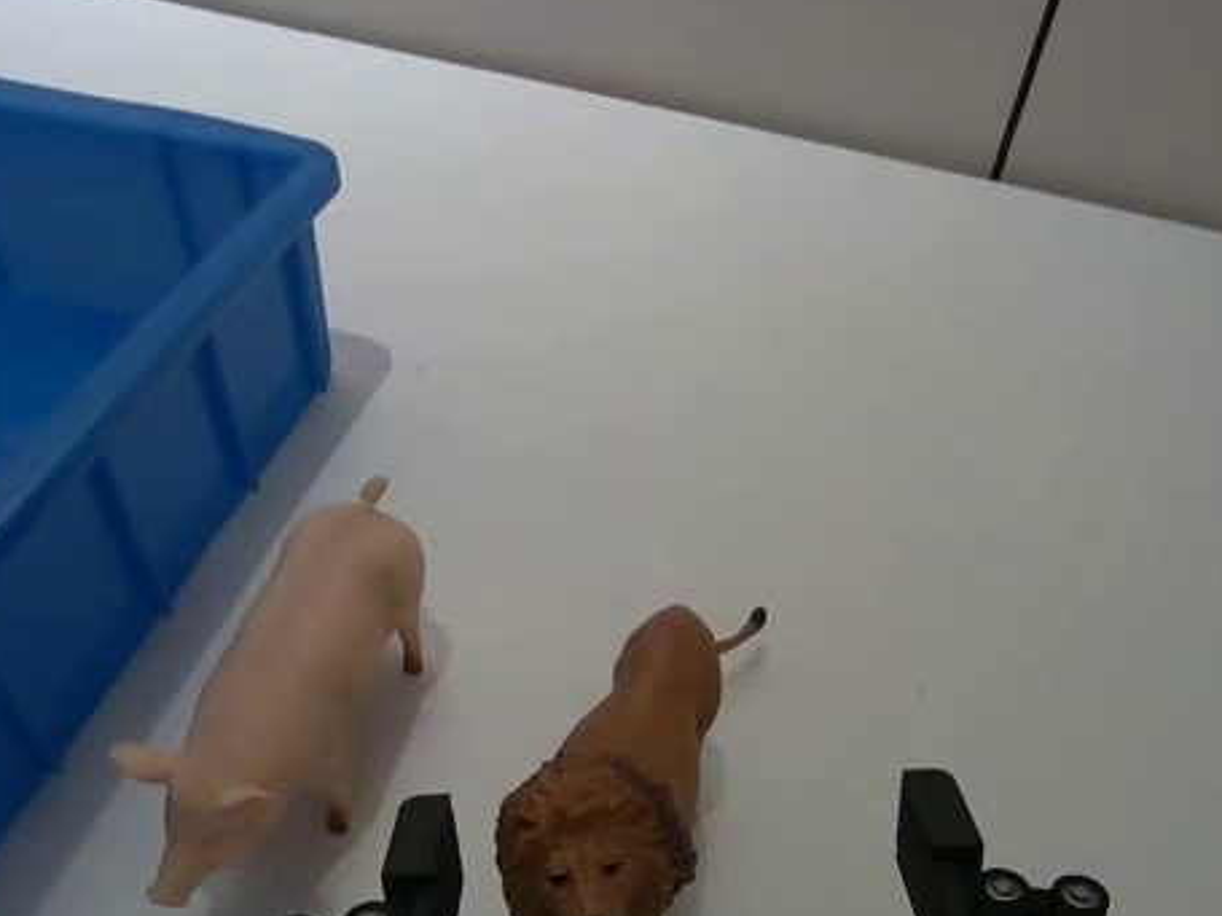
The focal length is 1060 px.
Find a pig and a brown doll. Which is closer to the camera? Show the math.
Pig: at (272, 731), depth ≈ 20.0 cm
Brown doll: at (594, 850), depth ≈ 17.7 cm
Depths: 17.7 < 20.0
Closer: brown doll
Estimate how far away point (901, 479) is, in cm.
32.6
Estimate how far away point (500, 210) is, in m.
0.414
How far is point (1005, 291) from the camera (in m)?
0.397
